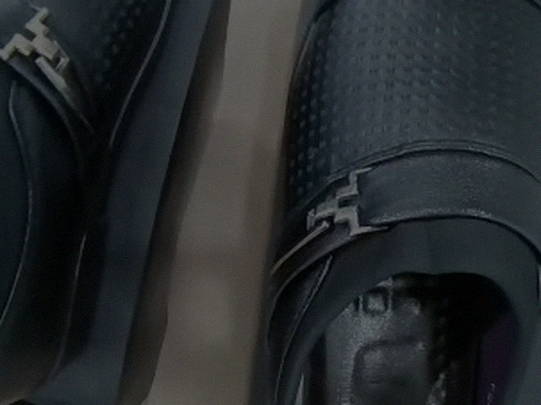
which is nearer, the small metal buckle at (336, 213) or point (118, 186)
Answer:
small metal buckle at (336, 213)
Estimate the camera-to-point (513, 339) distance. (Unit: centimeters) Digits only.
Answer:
17.2
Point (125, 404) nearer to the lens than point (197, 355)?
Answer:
yes
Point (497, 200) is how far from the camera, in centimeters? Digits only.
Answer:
16.8
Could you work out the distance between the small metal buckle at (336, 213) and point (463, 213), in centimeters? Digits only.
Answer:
3.5
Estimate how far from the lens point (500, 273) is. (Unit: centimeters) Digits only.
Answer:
16.2
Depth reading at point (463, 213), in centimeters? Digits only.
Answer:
16.6
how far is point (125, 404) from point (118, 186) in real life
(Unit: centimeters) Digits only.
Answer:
10.0
